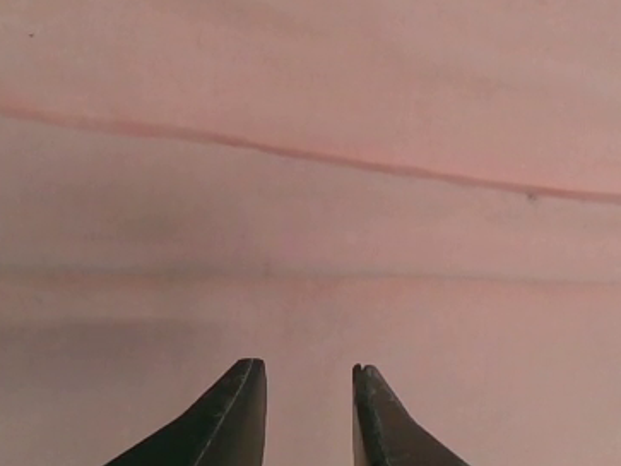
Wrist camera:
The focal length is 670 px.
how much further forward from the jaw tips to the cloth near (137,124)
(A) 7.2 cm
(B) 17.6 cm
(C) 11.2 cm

(A)

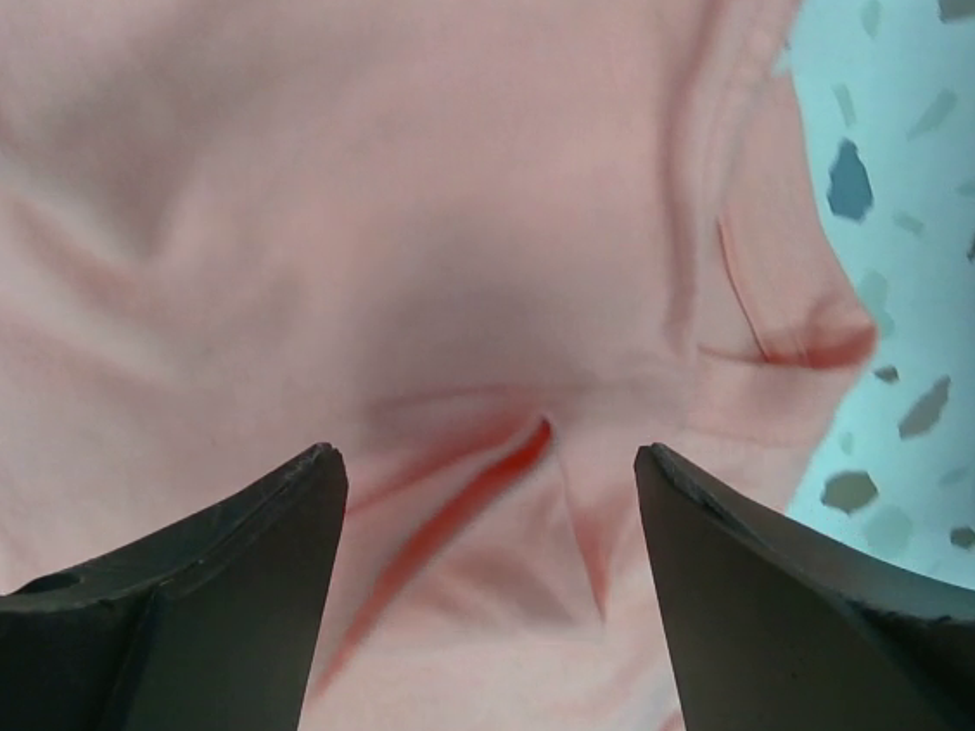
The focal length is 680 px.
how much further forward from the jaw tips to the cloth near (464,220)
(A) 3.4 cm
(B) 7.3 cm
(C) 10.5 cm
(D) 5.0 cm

(D)

